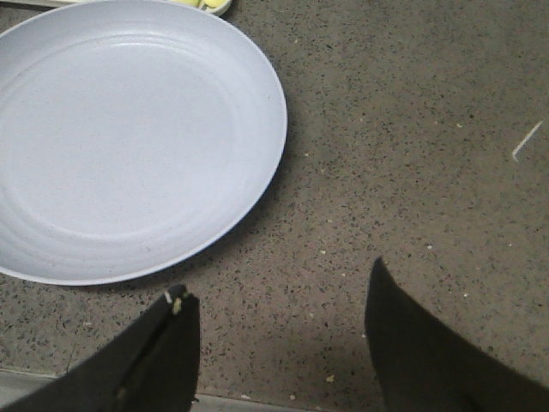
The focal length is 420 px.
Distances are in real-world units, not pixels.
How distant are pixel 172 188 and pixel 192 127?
0.175 feet

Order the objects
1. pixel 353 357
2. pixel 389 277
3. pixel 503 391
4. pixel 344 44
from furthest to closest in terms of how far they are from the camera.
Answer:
pixel 344 44, pixel 389 277, pixel 353 357, pixel 503 391

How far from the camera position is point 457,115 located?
0.324 m

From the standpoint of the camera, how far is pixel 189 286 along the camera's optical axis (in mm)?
252

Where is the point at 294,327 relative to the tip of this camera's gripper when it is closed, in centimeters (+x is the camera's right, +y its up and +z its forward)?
(1.0, -4.3, 12.6)

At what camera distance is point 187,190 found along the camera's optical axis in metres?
0.281

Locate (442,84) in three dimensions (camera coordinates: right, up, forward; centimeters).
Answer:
(13.6, 8.9, 33.9)

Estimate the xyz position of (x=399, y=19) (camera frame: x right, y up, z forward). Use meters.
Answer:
(0.112, 0.155, 0.375)

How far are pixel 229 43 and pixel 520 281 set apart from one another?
25.4 cm

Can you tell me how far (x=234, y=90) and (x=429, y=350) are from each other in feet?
0.871

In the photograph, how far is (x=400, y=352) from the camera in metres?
0.088

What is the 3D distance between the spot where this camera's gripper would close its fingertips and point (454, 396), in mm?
59

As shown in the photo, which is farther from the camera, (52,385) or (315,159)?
(315,159)

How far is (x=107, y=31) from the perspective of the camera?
32.9cm

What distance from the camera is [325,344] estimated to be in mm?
238

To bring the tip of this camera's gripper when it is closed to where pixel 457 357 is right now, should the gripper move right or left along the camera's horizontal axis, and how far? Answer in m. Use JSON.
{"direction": "right", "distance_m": 0.029}

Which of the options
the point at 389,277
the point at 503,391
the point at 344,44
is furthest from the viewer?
the point at 344,44

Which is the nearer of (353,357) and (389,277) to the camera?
(353,357)

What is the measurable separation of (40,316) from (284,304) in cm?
13.8

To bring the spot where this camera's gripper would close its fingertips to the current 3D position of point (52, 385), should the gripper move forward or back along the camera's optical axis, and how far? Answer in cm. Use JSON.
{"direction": "back", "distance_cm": 4.7}

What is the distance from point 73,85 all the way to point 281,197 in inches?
7.10

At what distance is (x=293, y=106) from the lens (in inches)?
12.72

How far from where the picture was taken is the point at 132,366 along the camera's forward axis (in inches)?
2.95

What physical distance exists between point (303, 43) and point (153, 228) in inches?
7.89

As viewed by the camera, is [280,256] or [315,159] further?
[315,159]

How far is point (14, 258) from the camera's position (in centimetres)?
23.6

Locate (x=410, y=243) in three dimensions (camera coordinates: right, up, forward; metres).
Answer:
(0.089, -0.030, 0.271)
